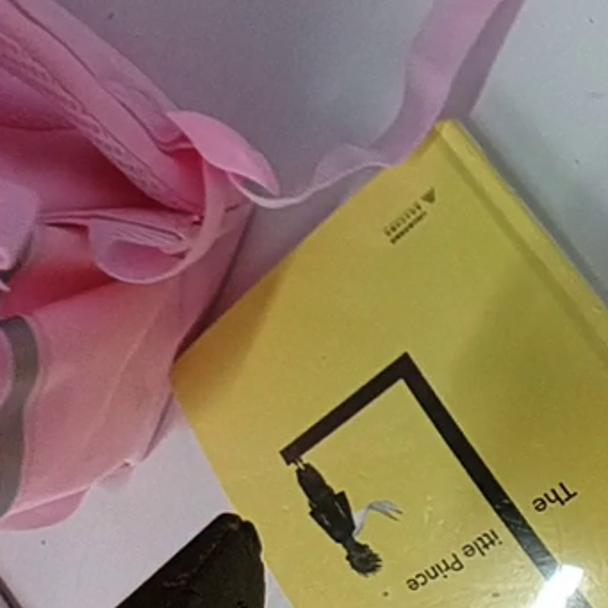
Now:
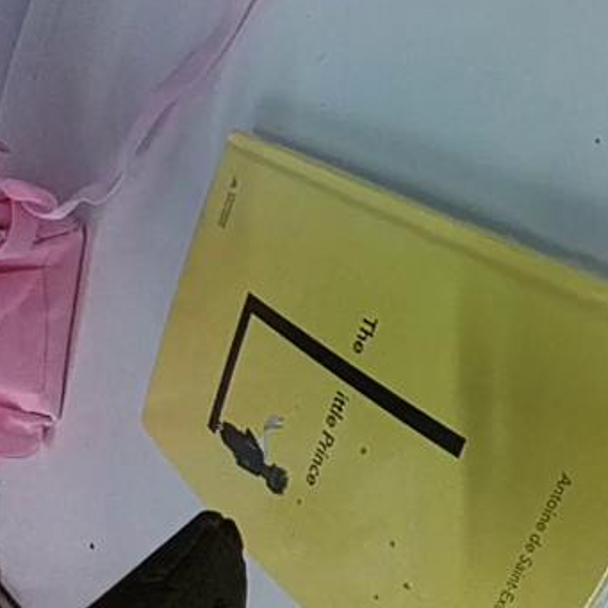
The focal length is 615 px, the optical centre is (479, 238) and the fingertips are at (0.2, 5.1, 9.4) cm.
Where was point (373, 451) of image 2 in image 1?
[507, 601]
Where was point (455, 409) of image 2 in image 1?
out of view
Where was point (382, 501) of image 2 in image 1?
out of view
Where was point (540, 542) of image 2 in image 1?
out of view
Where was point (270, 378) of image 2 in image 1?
[401, 465]
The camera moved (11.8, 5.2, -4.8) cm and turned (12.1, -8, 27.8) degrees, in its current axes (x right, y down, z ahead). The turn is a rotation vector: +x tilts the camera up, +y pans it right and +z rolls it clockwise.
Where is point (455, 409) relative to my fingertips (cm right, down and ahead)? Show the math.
Match in image 1: out of view, so can't triangulate
Estimated depth ≈ 16.7 cm
Right of the camera ≈ -0.7 cm
Down from the camera ≈ 4.8 cm
From the fingertips = (right, down, depth) − fingertips = (-0.7, 4.8, 16.7) − (0.2, 5.1, 9.4) = (-0.9, -0.3, 7.3) cm
Would closing now pinch that exact spot? no
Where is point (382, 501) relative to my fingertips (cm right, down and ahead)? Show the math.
Match in image 1: out of view, so can't triangulate
Estimated depth ≈ 17.4 cm
Right of the camera ≈ -2.9 cm
Down from the camera ≈ 8.0 cm
From the fingertips = (right, down, depth) − fingertips = (-2.9, 8.0, 17.4) − (0.2, 5.1, 9.4) = (-3.1, 2.9, 8.0) cm
Would closing now pinch that exact spot? no
